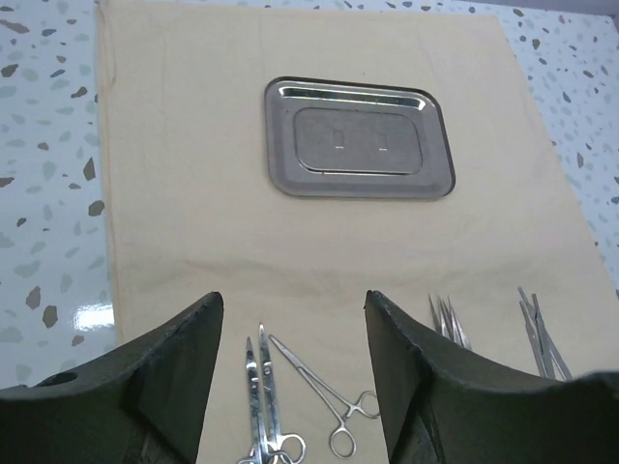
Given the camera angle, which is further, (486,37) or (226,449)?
(486,37)

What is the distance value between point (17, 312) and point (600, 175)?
0.768 m

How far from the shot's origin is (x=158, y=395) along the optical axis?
83 millimetres

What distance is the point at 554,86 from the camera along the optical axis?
2.016 feet

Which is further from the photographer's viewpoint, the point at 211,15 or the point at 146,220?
the point at 211,15

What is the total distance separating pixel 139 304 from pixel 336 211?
0.232 metres

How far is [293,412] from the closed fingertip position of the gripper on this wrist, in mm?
266

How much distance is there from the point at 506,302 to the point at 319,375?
9.90 inches

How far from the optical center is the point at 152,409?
8.0 centimetres

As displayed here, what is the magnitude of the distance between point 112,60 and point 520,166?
553mm

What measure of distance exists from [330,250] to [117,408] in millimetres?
366

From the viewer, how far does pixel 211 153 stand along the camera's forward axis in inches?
16.99

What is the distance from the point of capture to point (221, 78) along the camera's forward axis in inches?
18.31

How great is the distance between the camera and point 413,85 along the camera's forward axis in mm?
536

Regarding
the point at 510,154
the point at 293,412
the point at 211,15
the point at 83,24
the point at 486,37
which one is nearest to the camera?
the point at 293,412

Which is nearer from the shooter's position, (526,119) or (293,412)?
(293,412)

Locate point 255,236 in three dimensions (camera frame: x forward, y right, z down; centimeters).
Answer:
(41.3, -6.6, 0.1)

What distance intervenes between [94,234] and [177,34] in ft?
0.902

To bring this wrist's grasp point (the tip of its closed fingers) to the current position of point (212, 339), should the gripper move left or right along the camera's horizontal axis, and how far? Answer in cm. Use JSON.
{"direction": "left", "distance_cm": 2.8}

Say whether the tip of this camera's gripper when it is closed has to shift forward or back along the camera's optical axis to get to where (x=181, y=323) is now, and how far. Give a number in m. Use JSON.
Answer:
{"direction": "back", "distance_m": 0.040}

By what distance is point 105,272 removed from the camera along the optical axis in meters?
0.369

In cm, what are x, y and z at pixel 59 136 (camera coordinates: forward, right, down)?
(40.0, -27.5, -10.6)

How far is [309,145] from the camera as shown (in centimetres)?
46.2

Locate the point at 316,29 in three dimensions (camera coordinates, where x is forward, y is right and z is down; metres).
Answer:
(0.527, 0.001, -0.290)

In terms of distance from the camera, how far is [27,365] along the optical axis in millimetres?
331

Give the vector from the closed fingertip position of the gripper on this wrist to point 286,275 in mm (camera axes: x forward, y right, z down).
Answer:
(259, -23, 20)

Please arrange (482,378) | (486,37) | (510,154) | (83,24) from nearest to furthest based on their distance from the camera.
1. (482,378)
2. (83,24)
3. (510,154)
4. (486,37)
